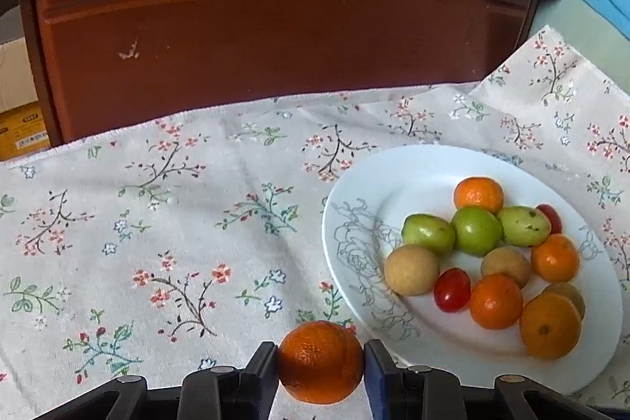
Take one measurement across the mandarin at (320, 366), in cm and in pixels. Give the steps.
Real size ~ 2.9 cm
Edges: (320, 320), (320, 404)
Size in the image = 404 - 320 = 84 px
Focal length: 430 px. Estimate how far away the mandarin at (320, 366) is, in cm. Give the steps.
Depth = focal length * real size / size in the image = 430 * 2.9 / 84 = 14.8 cm
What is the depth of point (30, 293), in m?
0.198
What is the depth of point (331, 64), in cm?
32.6
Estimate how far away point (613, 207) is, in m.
0.319
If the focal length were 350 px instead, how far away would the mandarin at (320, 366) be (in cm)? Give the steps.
Depth = focal length * real size / size in the image = 350 * 2.9 / 84 = 12.1 cm
